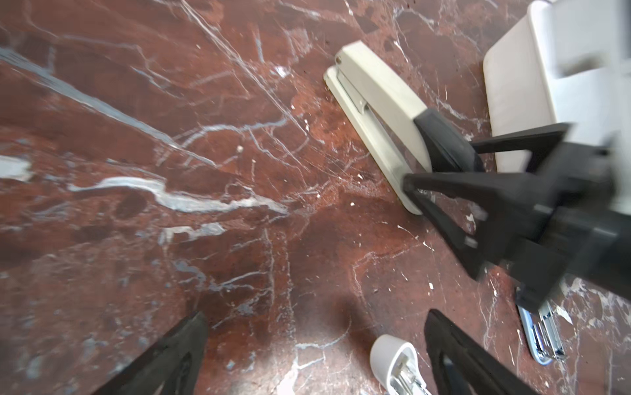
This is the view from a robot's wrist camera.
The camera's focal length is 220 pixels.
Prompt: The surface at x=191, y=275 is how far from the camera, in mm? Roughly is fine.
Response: 137mm.

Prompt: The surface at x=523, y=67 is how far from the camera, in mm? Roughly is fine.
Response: 247mm.

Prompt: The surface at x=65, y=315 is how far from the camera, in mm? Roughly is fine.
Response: 114mm.

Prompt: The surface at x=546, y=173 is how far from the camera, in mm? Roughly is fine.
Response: 114mm.

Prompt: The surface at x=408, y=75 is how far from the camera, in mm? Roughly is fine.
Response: 252mm.

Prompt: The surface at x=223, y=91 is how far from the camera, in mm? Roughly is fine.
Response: 172mm.

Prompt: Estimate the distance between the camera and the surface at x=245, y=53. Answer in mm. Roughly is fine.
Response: 187mm.

